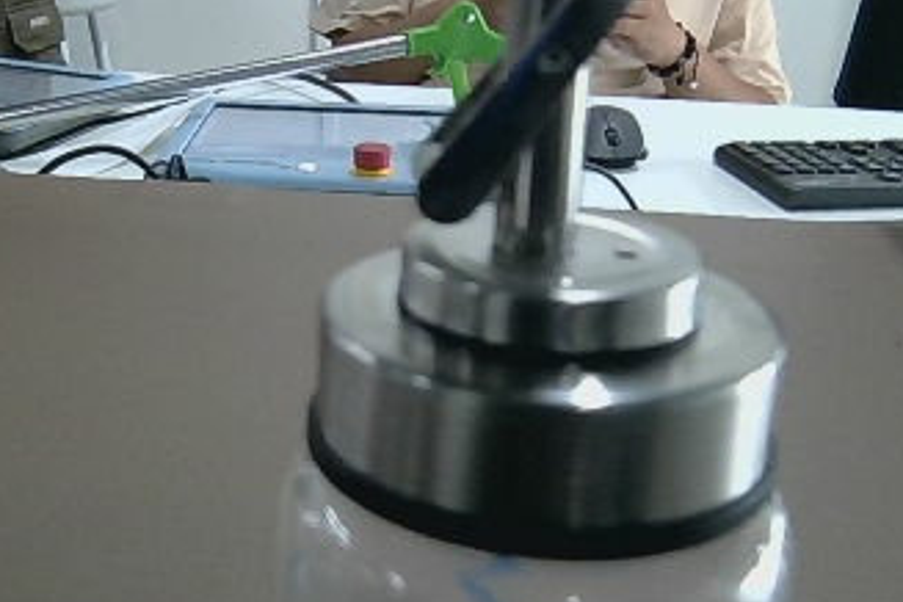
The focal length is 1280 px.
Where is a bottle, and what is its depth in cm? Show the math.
Location: (537, 520)
Edge pixels: (310, 429), (769, 429)
Size in pixels = 769 - 310 = 459 px
Physical size: about 4.8 cm
Depth = focal length * physical size / size in pixels = 1280 * 4.8 / 459 = 13.4 cm
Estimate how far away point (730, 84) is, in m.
1.564
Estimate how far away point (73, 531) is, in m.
0.394
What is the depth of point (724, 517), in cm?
12.9
